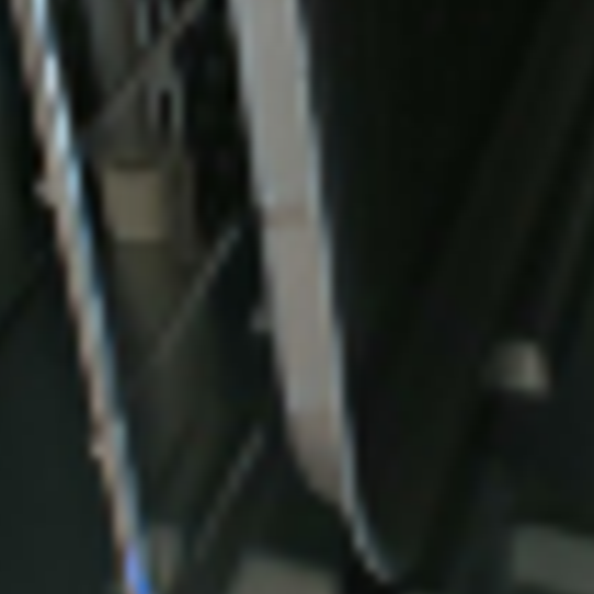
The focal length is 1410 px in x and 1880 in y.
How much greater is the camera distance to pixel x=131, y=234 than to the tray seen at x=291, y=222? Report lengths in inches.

4.0 inches.

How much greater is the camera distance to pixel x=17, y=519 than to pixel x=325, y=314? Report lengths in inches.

2.3 inches.

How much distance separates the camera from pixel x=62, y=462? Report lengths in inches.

10.2 inches.

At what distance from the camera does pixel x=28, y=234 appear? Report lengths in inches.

11.6 inches.

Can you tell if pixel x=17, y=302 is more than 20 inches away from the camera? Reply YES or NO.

NO.

